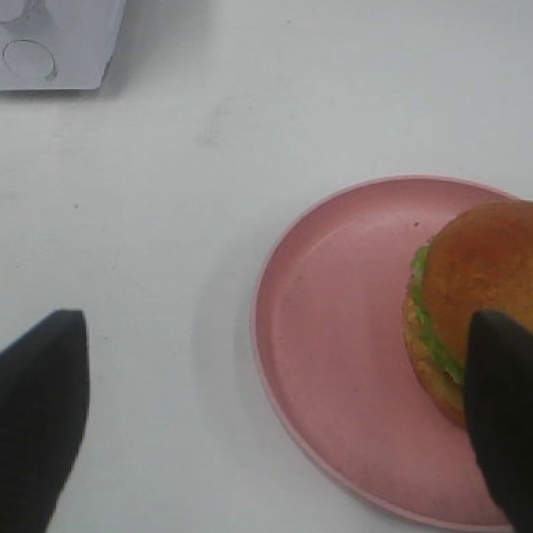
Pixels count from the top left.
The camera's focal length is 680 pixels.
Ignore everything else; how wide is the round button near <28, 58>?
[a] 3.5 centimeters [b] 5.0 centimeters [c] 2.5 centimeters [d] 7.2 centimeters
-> [a] 3.5 centimeters
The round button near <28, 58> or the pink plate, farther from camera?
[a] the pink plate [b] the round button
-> [b] the round button
